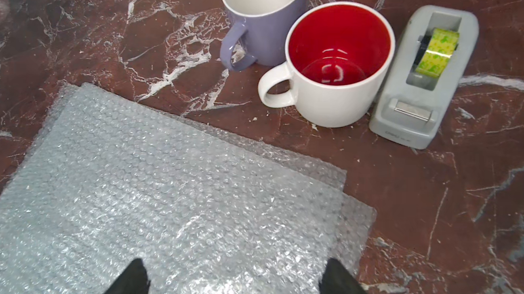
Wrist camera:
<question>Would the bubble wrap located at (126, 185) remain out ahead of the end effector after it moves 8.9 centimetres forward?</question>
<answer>yes</answer>
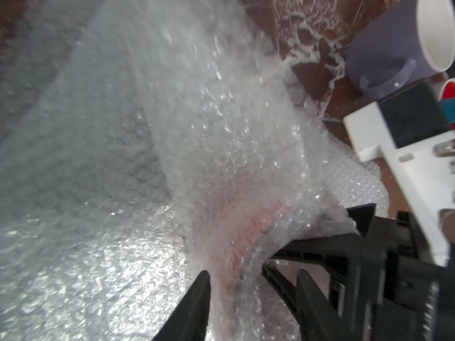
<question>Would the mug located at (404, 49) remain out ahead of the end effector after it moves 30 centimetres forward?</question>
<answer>no</answer>
